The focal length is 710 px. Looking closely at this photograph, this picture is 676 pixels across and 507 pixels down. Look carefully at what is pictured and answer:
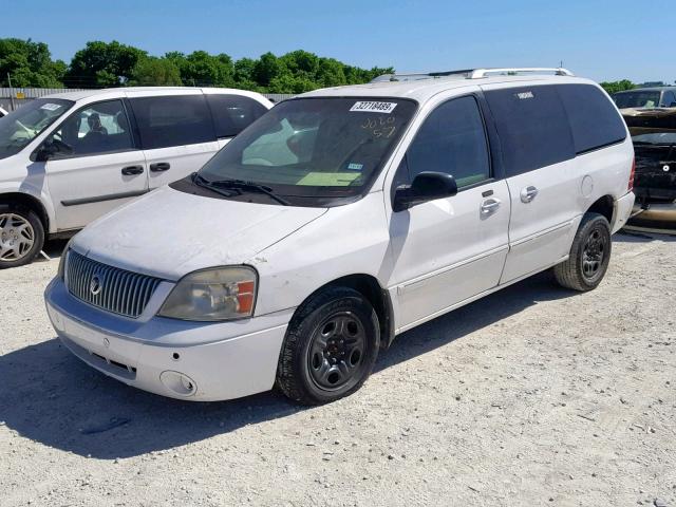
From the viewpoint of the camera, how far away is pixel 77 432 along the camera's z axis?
3787mm

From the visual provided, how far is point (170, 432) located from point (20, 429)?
824mm

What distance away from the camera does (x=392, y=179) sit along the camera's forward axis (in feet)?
13.7

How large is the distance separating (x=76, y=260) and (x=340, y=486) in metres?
2.03

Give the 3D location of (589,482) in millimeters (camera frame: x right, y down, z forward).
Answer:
(1172, 1064, 3289)

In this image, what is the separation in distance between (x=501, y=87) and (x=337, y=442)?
2.88 meters

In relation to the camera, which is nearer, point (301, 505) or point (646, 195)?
point (301, 505)

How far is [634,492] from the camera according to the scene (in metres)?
3.21

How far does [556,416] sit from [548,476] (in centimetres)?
63

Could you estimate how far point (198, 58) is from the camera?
6938cm

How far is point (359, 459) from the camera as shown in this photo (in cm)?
350

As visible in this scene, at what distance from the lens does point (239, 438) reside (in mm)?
3709

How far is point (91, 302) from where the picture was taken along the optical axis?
391 cm

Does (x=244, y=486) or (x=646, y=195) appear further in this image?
(x=646, y=195)

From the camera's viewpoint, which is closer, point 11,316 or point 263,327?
point 263,327

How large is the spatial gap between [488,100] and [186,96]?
438 centimetres

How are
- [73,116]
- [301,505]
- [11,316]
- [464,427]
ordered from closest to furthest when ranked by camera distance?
[301,505] < [464,427] < [11,316] < [73,116]

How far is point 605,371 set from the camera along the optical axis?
14.8 ft

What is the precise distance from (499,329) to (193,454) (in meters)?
2.62

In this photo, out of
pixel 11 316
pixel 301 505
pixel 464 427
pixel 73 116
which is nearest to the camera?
pixel 301 505

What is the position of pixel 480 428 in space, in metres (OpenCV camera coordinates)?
(0.76, 0.94, 3.79)

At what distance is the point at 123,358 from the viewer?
366cm

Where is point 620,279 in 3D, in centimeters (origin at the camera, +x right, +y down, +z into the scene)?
(260, 24, 650)
